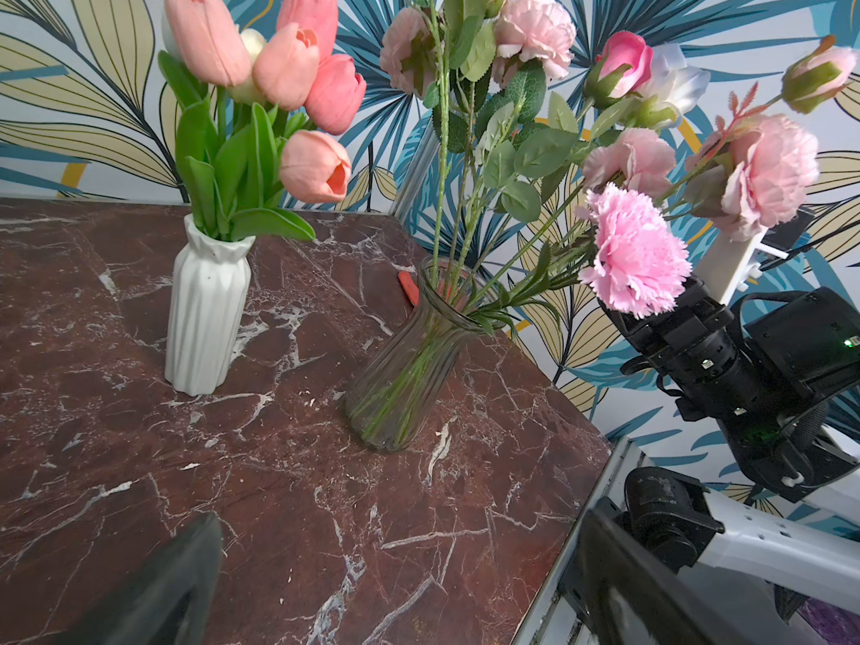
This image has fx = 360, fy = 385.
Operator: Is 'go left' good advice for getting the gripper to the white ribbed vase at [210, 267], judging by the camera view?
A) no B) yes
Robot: B) yes
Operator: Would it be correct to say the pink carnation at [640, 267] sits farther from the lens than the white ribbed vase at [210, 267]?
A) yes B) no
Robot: B) no
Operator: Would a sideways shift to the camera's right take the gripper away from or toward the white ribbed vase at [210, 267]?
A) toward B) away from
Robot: B) away from
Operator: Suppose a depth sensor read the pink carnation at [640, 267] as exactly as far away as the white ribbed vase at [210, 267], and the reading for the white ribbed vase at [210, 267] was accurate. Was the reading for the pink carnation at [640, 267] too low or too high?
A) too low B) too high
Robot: B) too high
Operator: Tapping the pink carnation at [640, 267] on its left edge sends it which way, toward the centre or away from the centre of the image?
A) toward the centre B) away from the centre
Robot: B) away from the centre
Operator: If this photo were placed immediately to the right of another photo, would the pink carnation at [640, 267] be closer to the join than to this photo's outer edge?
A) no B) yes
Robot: A) no
